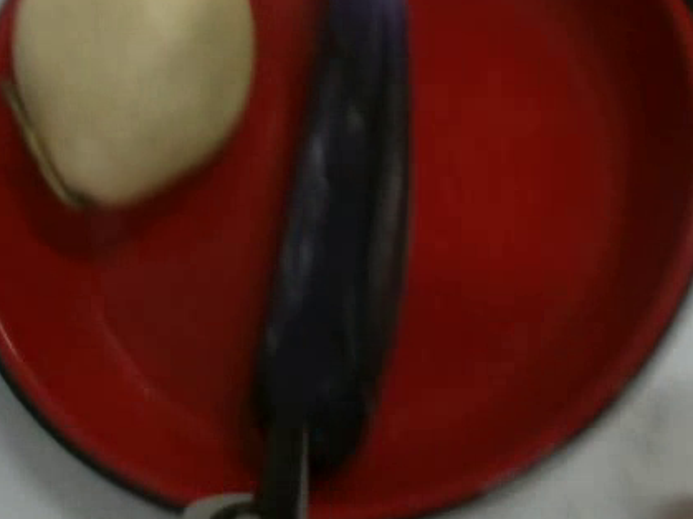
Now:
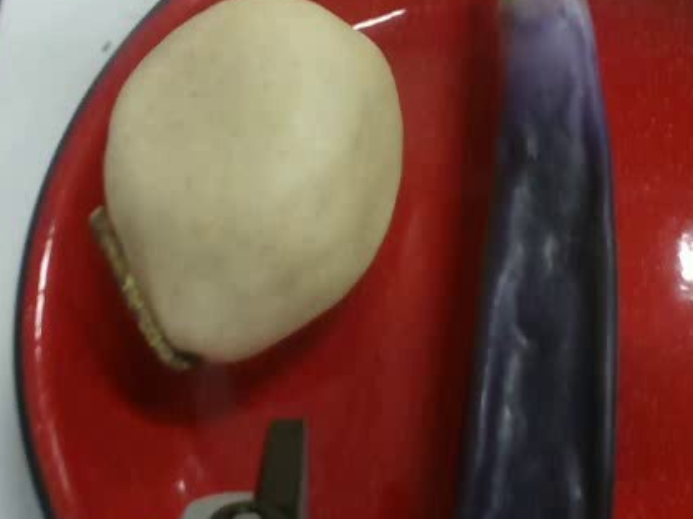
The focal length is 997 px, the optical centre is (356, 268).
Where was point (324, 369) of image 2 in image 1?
[193, 216]
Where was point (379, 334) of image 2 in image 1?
[236, 190]
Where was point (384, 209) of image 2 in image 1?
[234, 88]
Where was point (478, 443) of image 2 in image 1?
[289, 259]
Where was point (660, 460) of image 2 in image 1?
[439, 284]
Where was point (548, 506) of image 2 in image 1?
[334, 302]
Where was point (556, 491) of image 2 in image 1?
[341, 292]
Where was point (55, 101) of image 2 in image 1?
out of view
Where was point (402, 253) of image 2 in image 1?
[257, 128]
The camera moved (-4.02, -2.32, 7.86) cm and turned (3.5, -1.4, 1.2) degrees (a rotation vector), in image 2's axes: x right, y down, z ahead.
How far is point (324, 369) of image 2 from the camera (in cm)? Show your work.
In image 1: (193, 216)
Lens distortion: small
Without the rotation = (193, 216) rotated by (-3.5, 1.4, -1.2) degrees = (218, 280)
Shift in x = 218 - 324 = -106 px
Pixels from centre = 218 - 356 = -138 px
Depth = (focal length * move right - pixels from centre * move ahead) / shift = (997 * (-4.02) - (-138) * 7.86) / (-106) = (-4007.94 - (-1084.68)) / (-106) = -2923.26 / (-106) = 27.6 cm
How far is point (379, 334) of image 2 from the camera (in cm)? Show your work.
In image 1: (236, 190)
Lens distortion: small
Without the rotation = (236, 190) rotated by (-3.5, 1.4, -1.2) degrees = (260, 253)
Shift in x = 260 - 379 = -119 px
Pixels from centre = 260 - 356 = -96 px
Depth = (focal length * move right - pixels from centre * move ahead) / shift = (997 * (-4.02) - (-96) * 7.86) / (-119) = (-4007.94 - (-754.56)) / (-119) = -3253.38 / (-119) = 27.3 cm
